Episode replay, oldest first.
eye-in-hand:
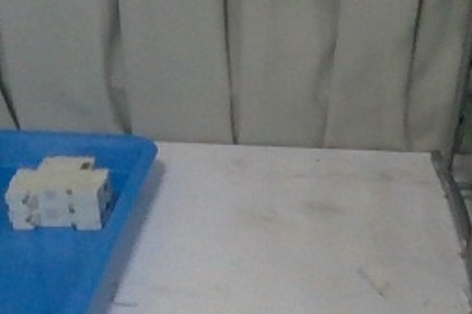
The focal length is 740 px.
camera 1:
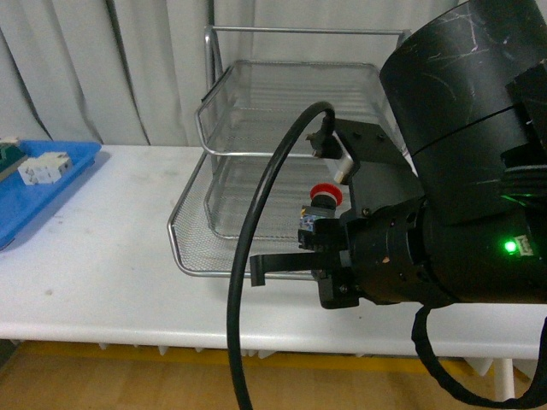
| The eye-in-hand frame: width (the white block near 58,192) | 0.084m |
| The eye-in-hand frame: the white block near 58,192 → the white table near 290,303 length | 0.213m |
